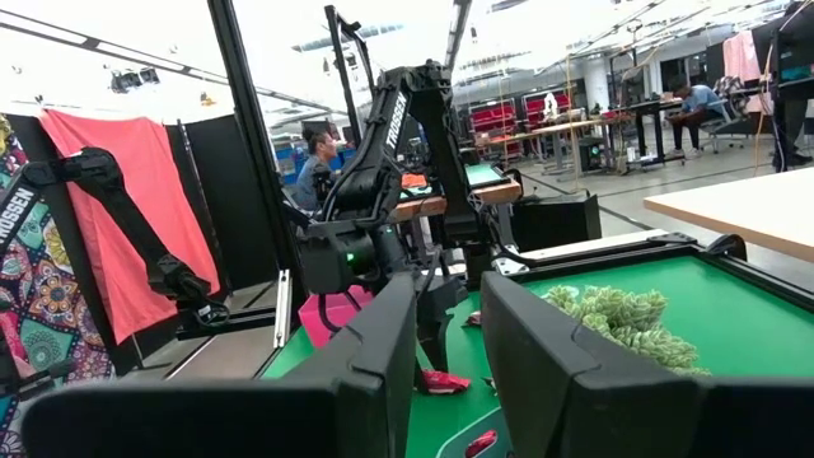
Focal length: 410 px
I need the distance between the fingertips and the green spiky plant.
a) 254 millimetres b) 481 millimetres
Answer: a
